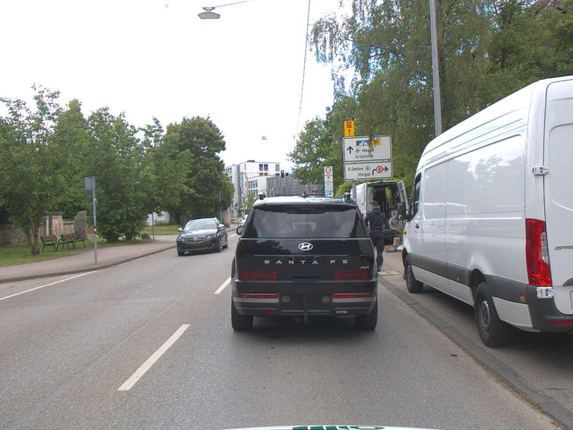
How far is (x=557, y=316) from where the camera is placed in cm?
498

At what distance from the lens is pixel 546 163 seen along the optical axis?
4.99 meters

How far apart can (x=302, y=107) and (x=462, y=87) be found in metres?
9.55

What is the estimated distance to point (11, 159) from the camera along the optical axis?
2248 centimetres

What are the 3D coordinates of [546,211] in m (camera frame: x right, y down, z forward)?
(2.27, -0.03, 4.97)

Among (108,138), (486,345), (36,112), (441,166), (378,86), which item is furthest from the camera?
(108,138)

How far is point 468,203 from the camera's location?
6.98 metres

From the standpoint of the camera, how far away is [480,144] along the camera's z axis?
22.0 ft

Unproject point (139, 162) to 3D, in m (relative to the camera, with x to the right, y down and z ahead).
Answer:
(-9.60, -3.25, 38.20)

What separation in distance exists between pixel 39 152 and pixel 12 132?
4.17ft

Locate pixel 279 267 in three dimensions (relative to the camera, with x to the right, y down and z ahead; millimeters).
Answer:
(-83, 582, 6740)

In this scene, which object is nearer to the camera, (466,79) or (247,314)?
(247,314)

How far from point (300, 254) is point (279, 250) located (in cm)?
26

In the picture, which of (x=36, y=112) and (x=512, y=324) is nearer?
(x=512, y=324)

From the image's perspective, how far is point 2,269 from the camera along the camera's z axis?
19.3 m

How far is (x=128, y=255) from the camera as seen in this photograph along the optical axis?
25.0 meters

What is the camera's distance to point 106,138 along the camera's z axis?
31973mm

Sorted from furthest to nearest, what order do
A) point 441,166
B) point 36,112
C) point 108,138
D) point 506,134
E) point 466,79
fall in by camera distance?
1. point 108,138
2. point 36,112
3. point 466,79
4. point 441,166
5. point 506,134

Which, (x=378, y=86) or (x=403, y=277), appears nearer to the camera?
(x=403, y=277)

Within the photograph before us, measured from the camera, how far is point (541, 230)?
5.05 meters

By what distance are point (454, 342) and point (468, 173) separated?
194 cm

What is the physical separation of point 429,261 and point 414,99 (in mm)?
12106

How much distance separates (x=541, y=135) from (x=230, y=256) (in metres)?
16.6
